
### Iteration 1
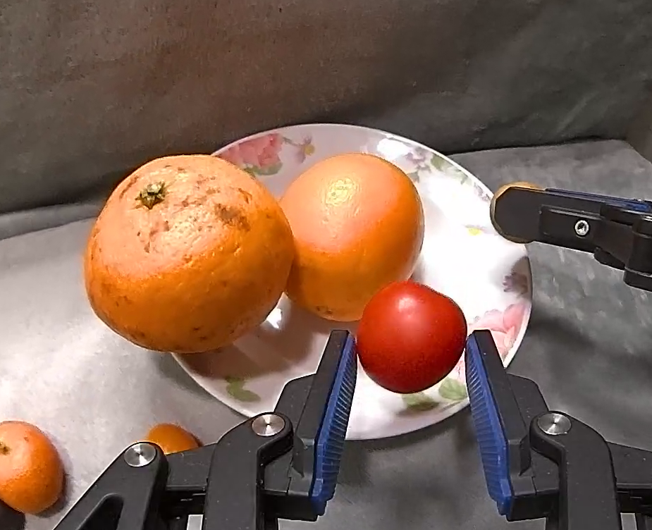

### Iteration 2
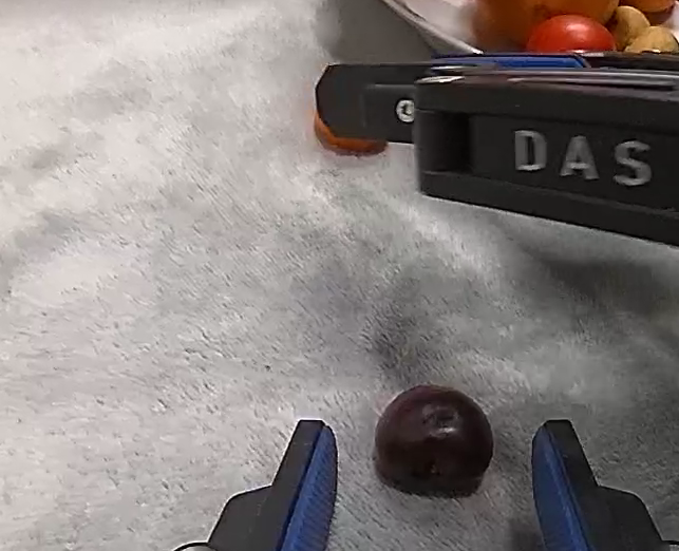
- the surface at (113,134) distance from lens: 0.18 m.
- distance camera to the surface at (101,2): 0.23 m.
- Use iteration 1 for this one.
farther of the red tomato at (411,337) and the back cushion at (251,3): The back cushion.
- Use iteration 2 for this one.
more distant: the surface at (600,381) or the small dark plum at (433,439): The surface at (600,381).
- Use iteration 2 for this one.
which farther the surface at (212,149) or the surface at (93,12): The surface at (93,12).
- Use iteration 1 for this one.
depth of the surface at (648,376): 0.18 m.
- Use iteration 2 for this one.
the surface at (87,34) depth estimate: 0.21 m.
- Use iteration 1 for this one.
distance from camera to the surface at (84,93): 0.18 m.
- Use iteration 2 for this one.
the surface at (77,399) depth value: 0.13 m.
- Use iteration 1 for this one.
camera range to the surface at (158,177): 0.13 m.
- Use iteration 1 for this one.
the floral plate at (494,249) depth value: 0.20 m.
